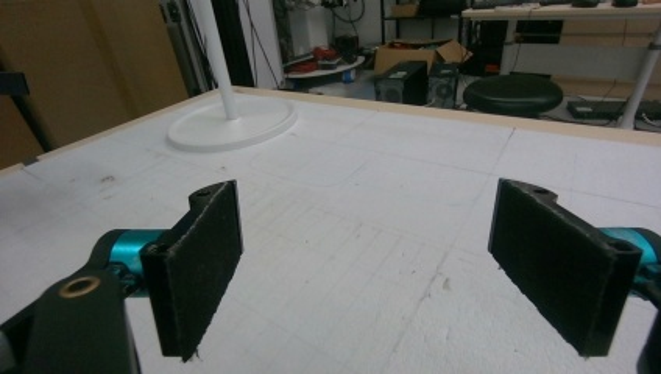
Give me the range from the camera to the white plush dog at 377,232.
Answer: Can't see any white plush dog
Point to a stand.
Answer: 233,120
